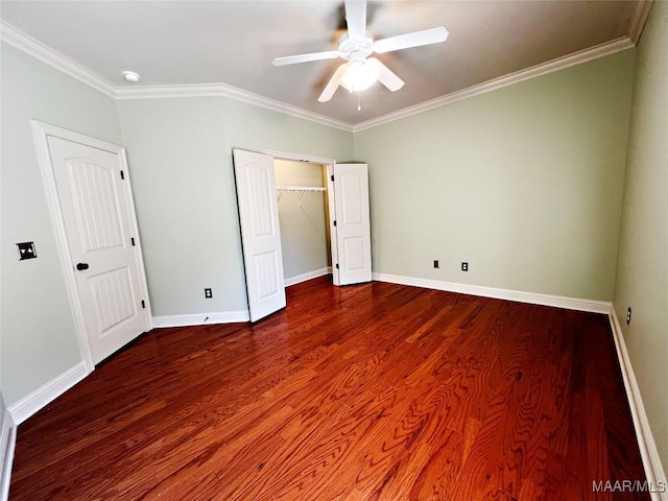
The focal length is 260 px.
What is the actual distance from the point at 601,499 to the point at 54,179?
3.86 meters

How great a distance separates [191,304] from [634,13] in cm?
472

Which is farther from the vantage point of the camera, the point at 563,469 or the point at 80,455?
the point at 80,455

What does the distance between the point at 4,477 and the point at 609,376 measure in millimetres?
3625

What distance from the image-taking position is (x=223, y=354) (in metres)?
2.44

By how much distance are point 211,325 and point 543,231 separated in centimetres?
396

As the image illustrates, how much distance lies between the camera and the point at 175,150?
282 cm

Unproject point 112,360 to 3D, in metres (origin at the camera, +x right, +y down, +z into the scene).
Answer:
(-2.07, 1.03, 2.45)

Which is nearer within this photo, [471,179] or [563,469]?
[563,469]

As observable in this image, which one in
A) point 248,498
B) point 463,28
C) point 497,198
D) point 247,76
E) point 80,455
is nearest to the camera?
point 248,498

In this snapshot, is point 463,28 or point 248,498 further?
point 463,28

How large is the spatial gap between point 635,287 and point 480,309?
1.41m

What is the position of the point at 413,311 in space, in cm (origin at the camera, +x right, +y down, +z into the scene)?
(96, 73, 313)

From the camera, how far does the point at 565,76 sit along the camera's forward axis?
2643 millimetres

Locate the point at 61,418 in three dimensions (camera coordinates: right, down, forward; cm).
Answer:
(-184, 113, 176)

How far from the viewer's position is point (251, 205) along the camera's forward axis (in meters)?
3.02

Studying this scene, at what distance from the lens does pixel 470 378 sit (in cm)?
191

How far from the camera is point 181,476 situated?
1.31 metres

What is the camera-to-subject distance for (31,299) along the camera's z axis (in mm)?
1865

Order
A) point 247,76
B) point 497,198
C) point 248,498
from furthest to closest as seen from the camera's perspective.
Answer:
point 497,198
point 247,76
point 248,498

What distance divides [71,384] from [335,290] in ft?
9.80

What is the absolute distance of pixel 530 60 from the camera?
258 centimetres

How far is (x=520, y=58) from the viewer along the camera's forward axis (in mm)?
2551
